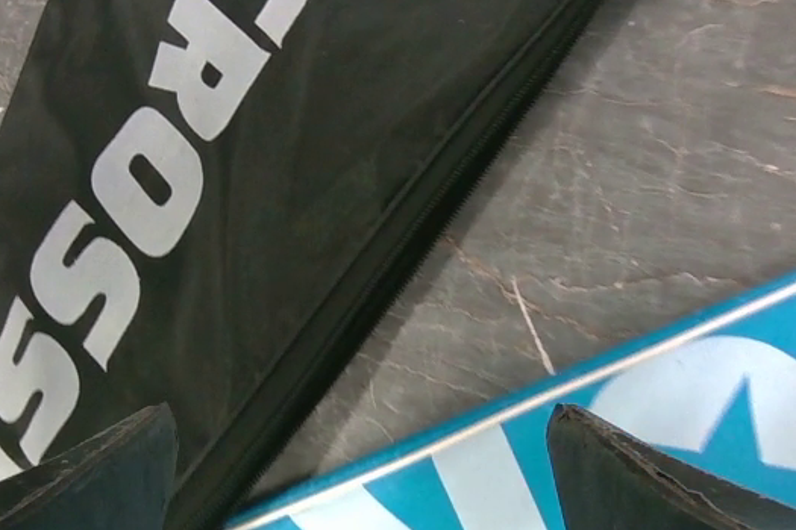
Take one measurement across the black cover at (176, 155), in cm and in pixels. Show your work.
Real size ≈ 18.7 cm
Edges: (30, 51), (387, 304)
Size in pixels = √((387 - 30)² + (304 - 51)²) = 438 px
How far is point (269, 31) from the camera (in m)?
0.238
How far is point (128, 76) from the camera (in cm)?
25.5
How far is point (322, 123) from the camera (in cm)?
23.2
